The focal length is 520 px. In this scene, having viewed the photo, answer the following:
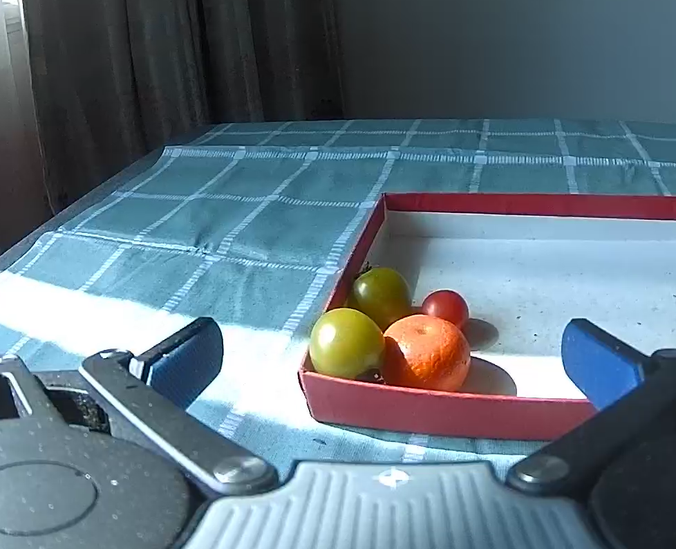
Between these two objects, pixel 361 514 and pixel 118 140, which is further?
pixel 118 140

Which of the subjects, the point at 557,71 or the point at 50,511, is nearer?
the point at 50,511

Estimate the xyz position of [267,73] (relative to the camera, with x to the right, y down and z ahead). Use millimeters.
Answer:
(-176, -470, 1154)

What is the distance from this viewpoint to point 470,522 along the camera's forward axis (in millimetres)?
56

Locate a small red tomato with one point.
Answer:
(446, 308)

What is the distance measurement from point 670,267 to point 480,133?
324 millimetres

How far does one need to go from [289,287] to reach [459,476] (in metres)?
0.281

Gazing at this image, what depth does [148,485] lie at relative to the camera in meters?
0.062

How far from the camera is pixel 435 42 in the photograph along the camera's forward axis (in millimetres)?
1139

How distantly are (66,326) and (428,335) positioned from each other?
0.801 ft

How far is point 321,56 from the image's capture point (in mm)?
1256

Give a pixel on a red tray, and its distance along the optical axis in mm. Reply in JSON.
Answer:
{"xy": [448, 412], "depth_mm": 209}

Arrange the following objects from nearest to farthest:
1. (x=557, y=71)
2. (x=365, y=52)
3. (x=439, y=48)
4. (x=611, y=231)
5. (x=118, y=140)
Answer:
(x=611, y=231) → (x=118, y=140) → (x=557, y=71) → (x=439, y=48) → (x=365, y=52)

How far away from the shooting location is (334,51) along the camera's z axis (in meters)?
1.264

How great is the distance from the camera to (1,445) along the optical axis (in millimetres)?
64

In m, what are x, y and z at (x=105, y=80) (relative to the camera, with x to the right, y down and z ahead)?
(-0.421, -0.324, 0.802)

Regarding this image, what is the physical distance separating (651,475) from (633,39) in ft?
3.745

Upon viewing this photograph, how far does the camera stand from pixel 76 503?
56 millimetres

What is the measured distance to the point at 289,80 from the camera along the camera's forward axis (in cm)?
118.9
